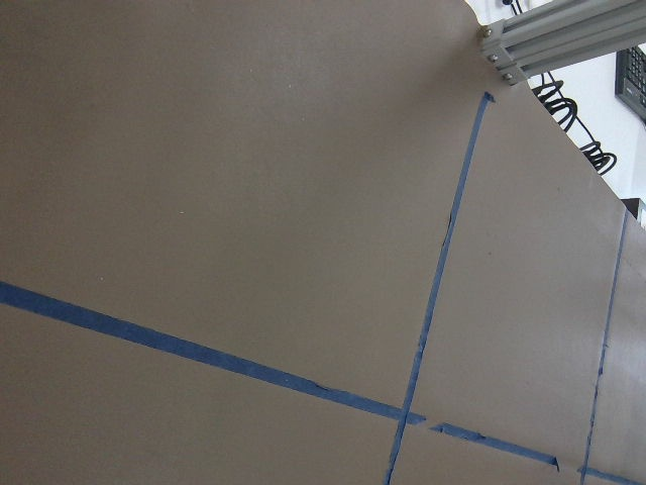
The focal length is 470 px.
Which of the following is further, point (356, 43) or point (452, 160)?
point (452, 160)

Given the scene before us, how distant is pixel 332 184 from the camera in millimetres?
370

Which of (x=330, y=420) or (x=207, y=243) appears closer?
(x=207, y=243)

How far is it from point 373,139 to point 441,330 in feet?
0.63

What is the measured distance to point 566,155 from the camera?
616 millimetres

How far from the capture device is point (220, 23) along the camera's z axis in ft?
1.03

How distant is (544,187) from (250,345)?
0.43 metres

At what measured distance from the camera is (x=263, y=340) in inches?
13.01

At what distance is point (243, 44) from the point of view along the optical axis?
0.32m

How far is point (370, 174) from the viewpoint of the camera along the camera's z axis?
1.300 feet

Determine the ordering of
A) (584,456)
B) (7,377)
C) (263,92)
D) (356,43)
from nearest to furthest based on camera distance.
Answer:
(7,377) → (263,92) → (356,43) → (584,456)

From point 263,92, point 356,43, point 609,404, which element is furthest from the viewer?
point 609,404

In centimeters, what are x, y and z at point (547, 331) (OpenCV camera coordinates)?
(27.7, 10.7, 58.0)

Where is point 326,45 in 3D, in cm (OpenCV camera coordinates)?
(0.2, -15.6, 36.8)

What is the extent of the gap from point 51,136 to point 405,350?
0.32 metres

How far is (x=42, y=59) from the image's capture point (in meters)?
0.25

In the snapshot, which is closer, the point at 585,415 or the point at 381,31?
the point at 381,31

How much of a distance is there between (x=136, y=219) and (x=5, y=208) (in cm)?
6.5

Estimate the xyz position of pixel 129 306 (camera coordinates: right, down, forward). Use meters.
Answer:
(-0.113, 0.036, 0.275)

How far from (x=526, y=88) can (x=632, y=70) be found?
0.66 meters

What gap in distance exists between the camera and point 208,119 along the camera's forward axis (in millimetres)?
307

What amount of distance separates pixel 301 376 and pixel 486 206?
0.916 ft

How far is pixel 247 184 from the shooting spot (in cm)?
32.4
